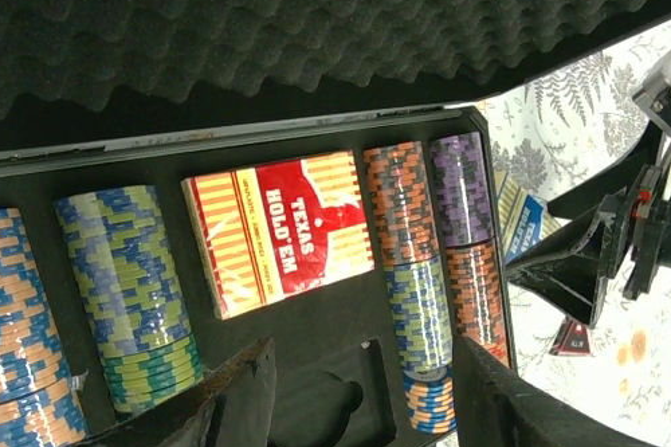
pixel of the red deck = 283,227
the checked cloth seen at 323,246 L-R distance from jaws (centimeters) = not in view
